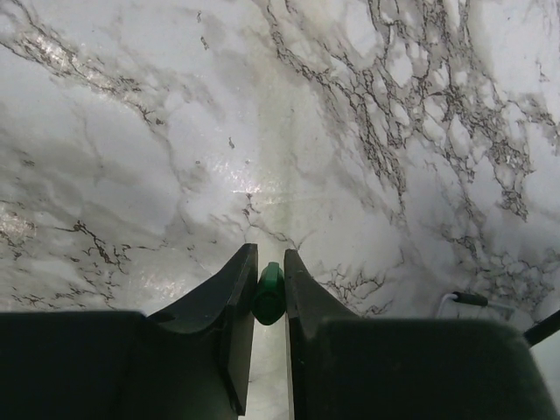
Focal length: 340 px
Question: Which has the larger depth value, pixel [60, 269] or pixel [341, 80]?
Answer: pixel [341, 80]

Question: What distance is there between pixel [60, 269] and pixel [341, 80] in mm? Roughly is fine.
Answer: ~197 millimeters

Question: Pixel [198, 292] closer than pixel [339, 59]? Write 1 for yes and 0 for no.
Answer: 1

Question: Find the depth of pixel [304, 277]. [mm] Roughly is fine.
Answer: ~108 millimeters

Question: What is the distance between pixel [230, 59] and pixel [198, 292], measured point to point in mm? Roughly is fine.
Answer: ~141 millimeters

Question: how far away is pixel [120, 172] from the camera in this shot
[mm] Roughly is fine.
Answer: ~173 millimeters

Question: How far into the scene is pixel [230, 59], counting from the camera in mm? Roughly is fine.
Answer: ~187 millimeters

